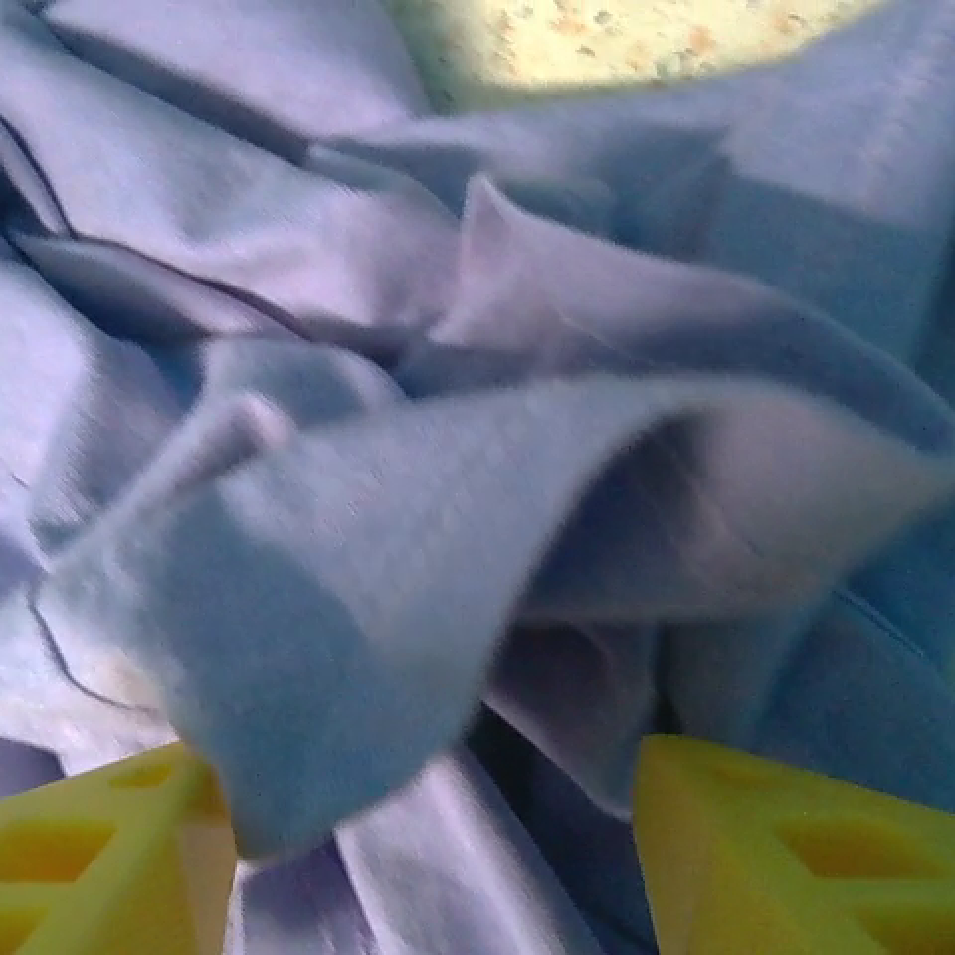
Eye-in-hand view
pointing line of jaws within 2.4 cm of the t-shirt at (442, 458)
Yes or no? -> no
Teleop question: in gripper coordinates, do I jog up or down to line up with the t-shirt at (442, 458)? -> up
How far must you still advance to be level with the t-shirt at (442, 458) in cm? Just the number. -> 1.1
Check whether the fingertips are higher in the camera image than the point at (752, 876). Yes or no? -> yes
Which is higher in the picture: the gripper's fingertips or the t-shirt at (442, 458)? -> the t-shirt at (442, 458)
